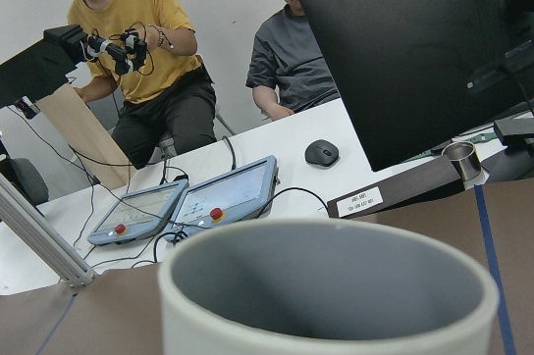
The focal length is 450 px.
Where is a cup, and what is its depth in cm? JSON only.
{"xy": [310, 321], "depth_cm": 15.6}
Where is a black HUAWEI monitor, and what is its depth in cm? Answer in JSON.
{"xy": [423, 35], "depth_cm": 61.4}
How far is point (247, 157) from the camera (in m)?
1.334
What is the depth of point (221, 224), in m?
1.040
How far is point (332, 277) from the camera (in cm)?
15.2
